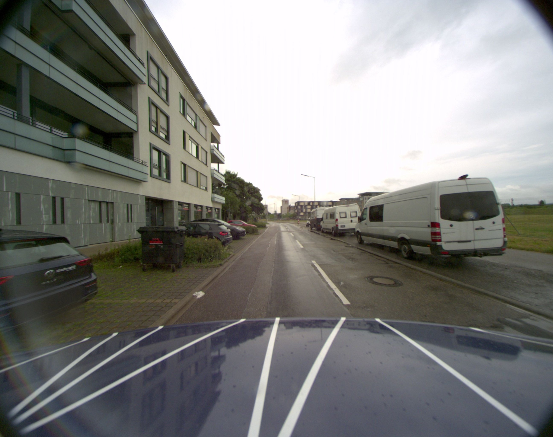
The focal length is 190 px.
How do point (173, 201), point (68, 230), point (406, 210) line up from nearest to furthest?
1. point (406, 210)
2. point (68, 230)
3. point (173, 201)

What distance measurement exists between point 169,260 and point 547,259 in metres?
12.3

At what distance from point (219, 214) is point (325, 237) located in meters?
21.7

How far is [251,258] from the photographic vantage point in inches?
320

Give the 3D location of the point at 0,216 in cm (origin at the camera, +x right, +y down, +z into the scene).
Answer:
(-993, -16, 697)

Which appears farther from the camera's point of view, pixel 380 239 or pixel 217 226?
pixel 217 226

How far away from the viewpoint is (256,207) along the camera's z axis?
6189cm

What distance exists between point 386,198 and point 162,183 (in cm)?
1684

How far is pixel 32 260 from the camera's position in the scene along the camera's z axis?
2.95 meters

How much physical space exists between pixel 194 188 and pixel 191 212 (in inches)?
113

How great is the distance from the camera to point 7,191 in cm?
712

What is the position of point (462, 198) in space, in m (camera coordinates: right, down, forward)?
(5.22, -0.63, 5.48)

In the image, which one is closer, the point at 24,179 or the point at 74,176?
the point at 24,179

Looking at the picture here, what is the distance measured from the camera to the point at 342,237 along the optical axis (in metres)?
15.4

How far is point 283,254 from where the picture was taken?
869cm

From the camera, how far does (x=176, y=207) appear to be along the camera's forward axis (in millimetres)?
18893

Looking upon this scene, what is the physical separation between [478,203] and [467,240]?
1136 millimetres

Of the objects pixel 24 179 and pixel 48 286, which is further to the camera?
pixel 24 179

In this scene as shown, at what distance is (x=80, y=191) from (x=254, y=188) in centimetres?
5486

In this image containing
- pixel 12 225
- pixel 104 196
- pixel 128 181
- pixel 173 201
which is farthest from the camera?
pixel 173 201

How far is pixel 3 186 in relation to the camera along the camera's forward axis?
23.1 feet

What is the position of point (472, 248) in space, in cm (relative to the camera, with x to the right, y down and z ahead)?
(535, 76, 535)

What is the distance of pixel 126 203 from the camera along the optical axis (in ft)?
41.7
